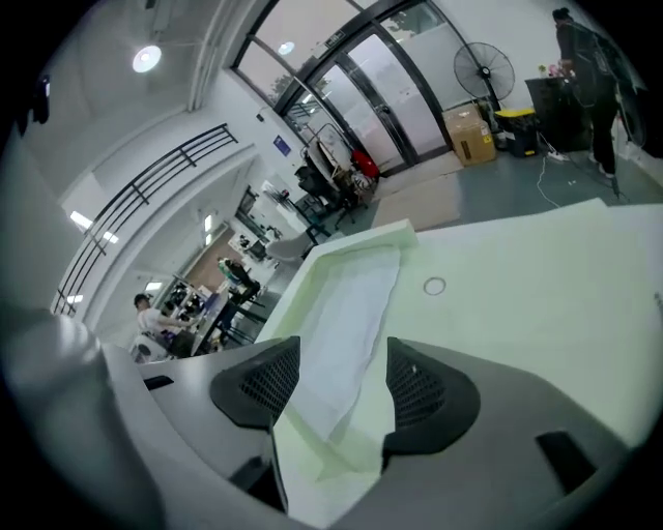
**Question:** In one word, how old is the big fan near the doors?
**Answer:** Unknown

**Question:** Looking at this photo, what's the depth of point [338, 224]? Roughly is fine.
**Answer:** 9 feet

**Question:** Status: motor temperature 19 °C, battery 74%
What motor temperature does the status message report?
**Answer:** 19 °C

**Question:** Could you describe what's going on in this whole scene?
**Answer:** A gripper with two dark, textured fingers is over a pale table in a bright indoor workspace. People are sitting at desks on the left, and someone in dark clothes stands at the upper right. Glass doors, a large fan and a cardboard box are in the background.

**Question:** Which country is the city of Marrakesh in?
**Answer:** Morocco

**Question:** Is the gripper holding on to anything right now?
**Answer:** No, its two fingers are apart with nothing gripped between them.

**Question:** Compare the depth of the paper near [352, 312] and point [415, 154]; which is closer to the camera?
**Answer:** the paper near [352, 312]

